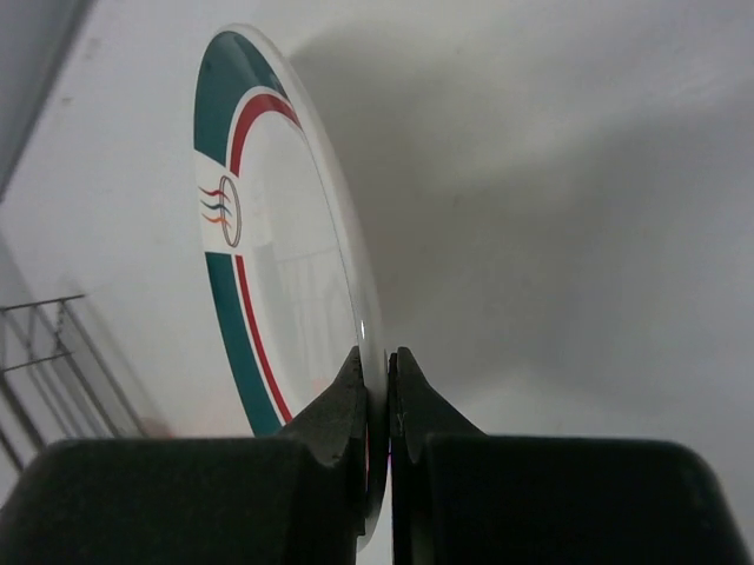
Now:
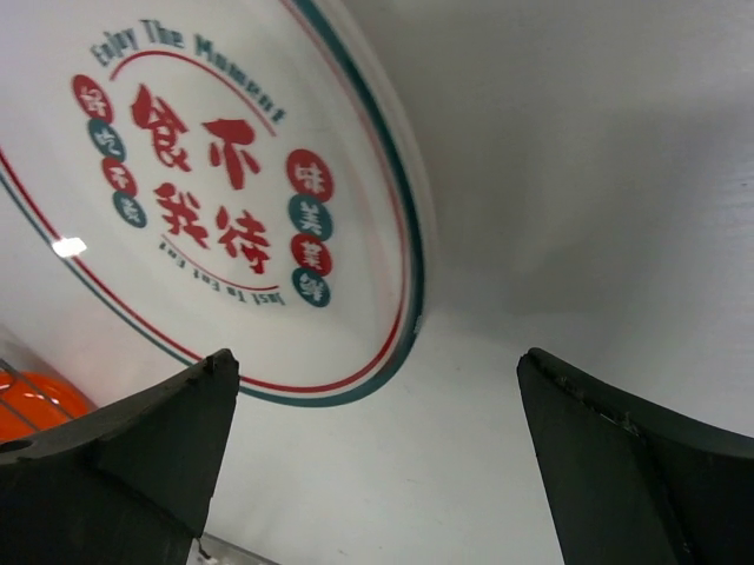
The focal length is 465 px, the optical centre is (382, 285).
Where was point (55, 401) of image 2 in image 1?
hidden
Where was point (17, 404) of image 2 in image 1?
hidden
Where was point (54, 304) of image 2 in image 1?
[202, 377]
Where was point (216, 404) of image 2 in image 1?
on the gripper
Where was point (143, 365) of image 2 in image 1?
hidden
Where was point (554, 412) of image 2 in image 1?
on the gripper
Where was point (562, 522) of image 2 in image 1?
on the gripper
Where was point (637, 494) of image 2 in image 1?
on the gripper
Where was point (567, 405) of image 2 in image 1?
on the gripper
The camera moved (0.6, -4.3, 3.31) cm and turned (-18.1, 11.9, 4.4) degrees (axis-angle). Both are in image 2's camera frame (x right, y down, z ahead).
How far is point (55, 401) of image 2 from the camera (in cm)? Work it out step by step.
Same point in image 1: hidden, so can't triangulate
Depth ≈ 45.7 cm
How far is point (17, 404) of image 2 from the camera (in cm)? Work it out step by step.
Same point in image 1: hidden, so can't triangulate
Depth ≈ 44.2 cm
